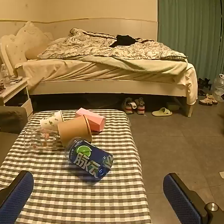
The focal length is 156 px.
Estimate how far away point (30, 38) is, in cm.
177.4
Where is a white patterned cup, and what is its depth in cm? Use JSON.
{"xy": [51, 120], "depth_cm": 50.2}
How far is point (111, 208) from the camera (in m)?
0.30
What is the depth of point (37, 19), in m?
2.04
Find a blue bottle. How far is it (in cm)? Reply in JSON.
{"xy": [90, 157], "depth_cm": 34.9}
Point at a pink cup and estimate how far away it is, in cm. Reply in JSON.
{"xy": [93, 120], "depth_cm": 51.6}
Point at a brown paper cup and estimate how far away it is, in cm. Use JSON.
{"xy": [75, 130], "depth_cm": 43.8}
